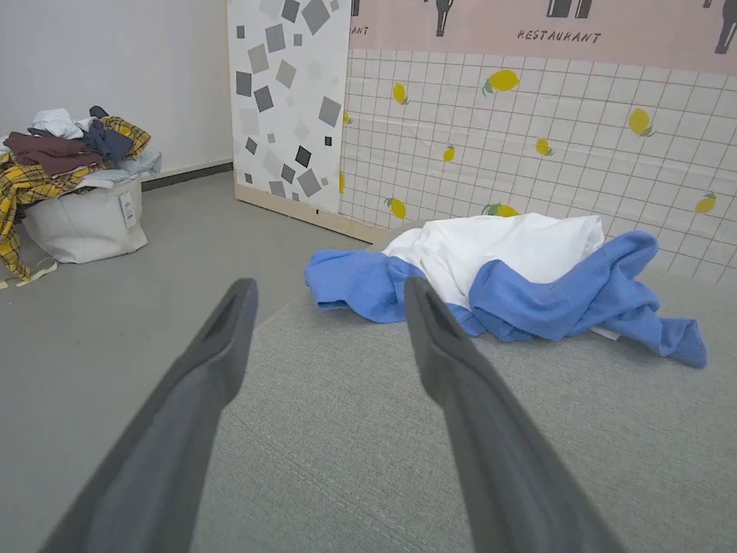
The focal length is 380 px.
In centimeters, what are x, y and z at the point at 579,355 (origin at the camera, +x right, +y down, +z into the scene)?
(18.2, 6.8, 35.2)

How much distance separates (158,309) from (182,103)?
46.16 inches

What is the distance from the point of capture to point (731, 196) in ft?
2.835

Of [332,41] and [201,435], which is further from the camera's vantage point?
[332,41]

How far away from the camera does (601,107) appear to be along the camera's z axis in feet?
2.972

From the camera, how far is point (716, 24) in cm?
75.9

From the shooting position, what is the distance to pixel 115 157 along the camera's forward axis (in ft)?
3.351

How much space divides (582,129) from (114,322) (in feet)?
4.118

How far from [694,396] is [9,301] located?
4.542ft

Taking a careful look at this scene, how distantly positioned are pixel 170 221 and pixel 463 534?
149.9 cm

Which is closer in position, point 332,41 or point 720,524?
point 720,524

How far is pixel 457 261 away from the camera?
0.444 metres

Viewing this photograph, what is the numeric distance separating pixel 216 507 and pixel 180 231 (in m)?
1.313

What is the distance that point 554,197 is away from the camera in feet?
3.378

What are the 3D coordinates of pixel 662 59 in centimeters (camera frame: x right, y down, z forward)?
(61.7, -45.6, 82.1)

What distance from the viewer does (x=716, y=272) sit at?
3.054 ft

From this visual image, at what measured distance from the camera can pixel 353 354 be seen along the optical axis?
34.2cm

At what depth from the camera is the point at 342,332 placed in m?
0.367

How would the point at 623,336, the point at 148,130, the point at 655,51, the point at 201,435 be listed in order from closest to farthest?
the point at 201,435
the point at 623,336
the point at 655,51
the point at 148,130

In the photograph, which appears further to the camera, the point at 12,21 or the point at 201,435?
the point at 12,21

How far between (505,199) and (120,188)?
114.1cm

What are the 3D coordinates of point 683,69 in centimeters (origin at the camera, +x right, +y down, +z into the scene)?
(65.1, -42.9, 81.2)

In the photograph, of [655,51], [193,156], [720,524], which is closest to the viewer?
[720,524]
